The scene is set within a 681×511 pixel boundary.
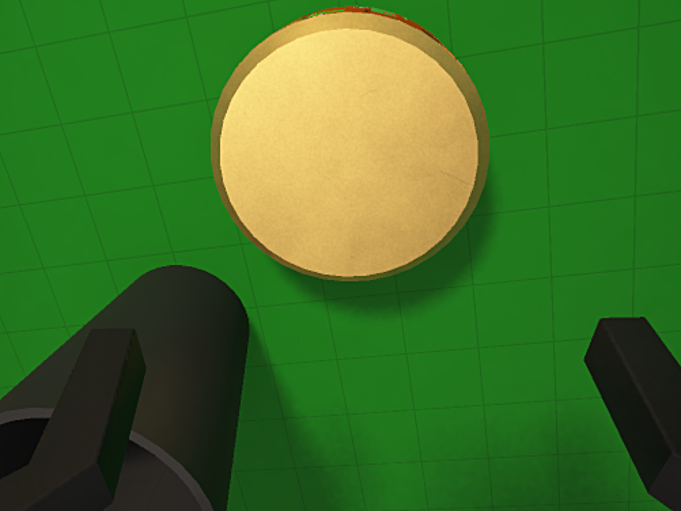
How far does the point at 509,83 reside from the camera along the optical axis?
0.658ft

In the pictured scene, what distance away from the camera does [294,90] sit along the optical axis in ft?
0.56

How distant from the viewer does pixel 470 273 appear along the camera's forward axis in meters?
0.23

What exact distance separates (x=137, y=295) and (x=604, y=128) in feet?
0.56

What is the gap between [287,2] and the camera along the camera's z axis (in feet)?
0.63

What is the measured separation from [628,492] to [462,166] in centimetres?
18.2

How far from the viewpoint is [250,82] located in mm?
170

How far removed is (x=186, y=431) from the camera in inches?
6.28

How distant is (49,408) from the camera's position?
14.4 cm

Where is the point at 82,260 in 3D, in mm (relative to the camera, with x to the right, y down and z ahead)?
(-105, 2, 240)

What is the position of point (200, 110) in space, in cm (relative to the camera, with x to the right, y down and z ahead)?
(-5.0, -5.2, 21.0)

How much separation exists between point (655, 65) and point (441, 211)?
8.5cm

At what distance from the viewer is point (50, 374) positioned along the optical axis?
0.528 ft

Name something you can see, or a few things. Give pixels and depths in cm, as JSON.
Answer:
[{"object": "cup", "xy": [169, 423], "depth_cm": 15.6}, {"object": "can", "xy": [350, 144], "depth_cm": 17.7}]
